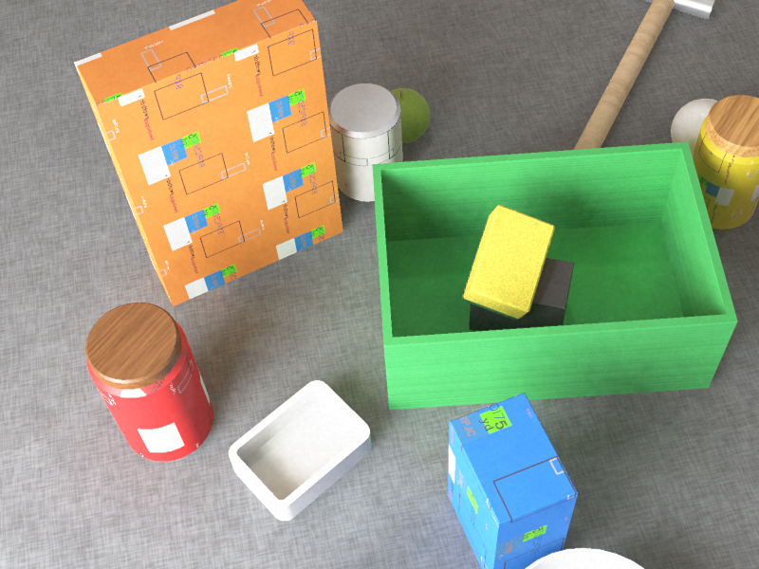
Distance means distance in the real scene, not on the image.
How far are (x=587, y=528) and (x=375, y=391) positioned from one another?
233 millimetres

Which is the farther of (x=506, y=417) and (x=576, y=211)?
(x=576, y=211)

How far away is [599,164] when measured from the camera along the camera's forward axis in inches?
40.86

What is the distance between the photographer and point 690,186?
1005 mm

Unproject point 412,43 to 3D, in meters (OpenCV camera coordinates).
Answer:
(0.039, -0.286, 1.286)

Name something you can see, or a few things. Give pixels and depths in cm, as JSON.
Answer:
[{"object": "box", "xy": [509, 485], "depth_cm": 81.4}, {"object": "sponge", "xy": [508, 263], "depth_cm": 97.5}]

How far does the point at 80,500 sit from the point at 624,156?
23.53 inches

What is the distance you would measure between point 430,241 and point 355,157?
11.7 cm

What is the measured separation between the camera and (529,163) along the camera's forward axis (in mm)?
1031

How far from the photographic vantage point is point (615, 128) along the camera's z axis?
1199mm

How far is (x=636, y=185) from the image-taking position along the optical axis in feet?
3.503

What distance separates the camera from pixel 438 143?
119.8 cm

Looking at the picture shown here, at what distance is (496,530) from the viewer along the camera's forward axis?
0.814 metres

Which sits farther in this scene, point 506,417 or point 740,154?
point 740,154

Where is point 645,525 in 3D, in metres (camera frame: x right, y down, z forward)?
(0.232, 0.211, 0.948)

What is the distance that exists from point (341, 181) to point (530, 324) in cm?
26.4

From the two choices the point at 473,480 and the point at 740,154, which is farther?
the point at 740,154

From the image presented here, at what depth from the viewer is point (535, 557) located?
899 mm
